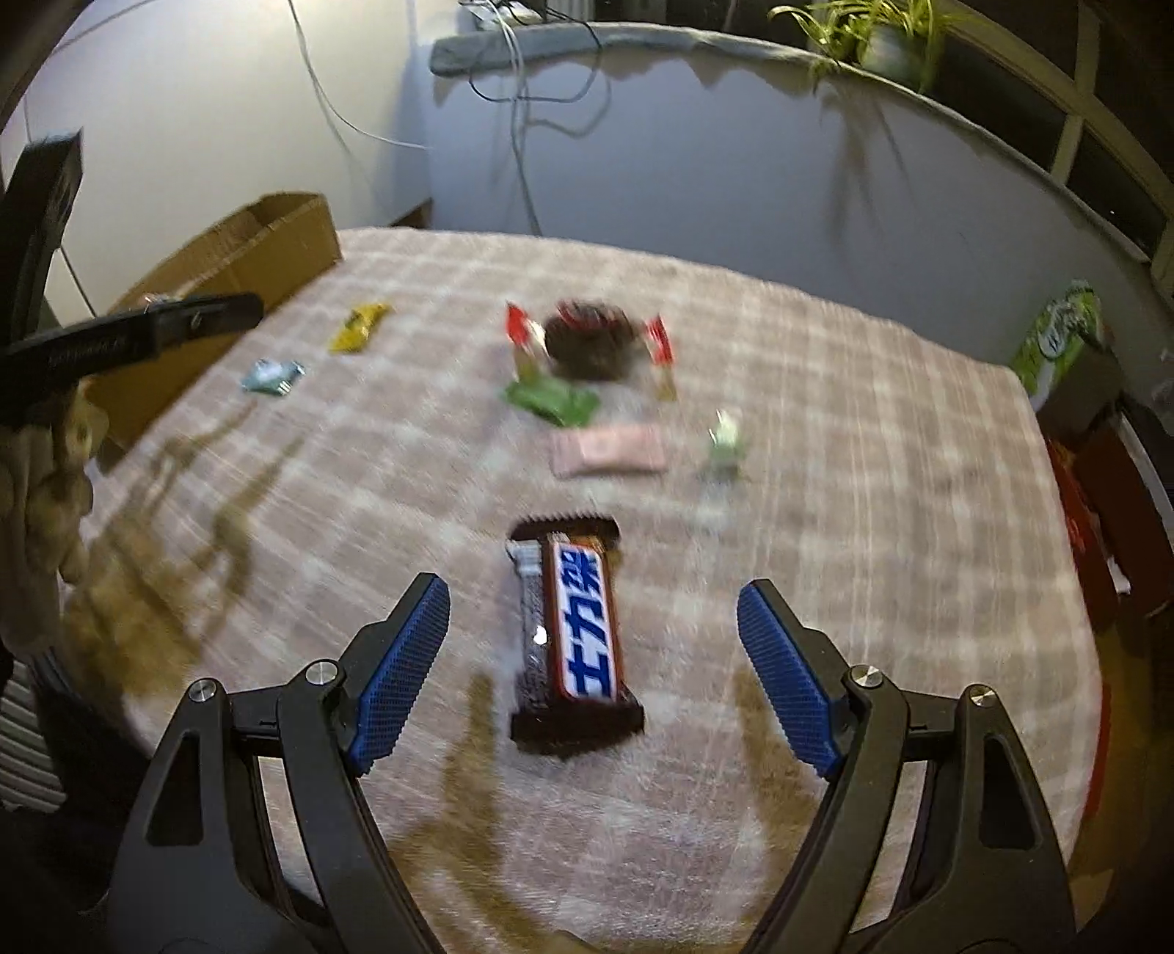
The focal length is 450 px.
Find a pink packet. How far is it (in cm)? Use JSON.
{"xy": [621, 445], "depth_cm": 19.6}
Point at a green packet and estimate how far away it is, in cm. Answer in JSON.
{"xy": [569, 405], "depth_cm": 21.0}
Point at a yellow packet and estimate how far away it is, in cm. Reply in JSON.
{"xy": [356, 329], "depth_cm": 24.6}
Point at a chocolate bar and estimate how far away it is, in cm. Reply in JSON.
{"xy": [577, 704], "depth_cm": 11.9}
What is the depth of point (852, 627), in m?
0.146
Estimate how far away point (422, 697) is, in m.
0.132
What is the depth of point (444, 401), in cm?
21.7
